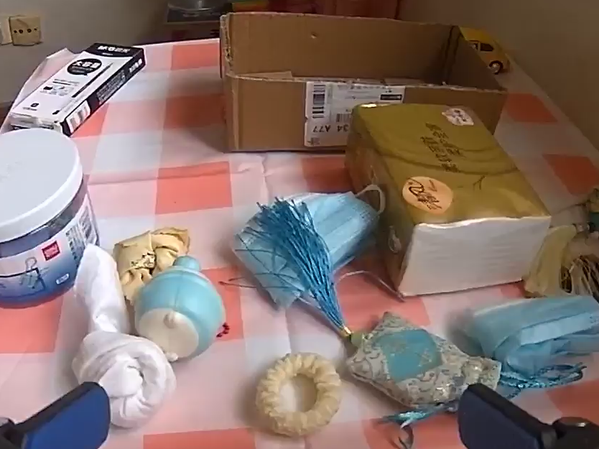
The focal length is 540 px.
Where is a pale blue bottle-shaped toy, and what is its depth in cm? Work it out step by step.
Location: (181, 312)
Opposite edges: (152, 277), (206, 349)
Size in pixels = sqrt((206 - 152)^2 + (349 - 277)^2) = 90 px
Real size ≈ 4.6 cm
Depth = focal length * real size / size in pixels = 540 * 4.6 / 90 = 27.6 cm
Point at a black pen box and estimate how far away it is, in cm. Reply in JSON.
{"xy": [97, 72], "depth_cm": 47.9}
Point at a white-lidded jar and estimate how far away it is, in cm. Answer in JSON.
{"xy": [13, 208], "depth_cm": 26.9}
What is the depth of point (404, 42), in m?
0.483
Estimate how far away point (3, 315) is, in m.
0.302
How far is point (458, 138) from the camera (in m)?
0.342
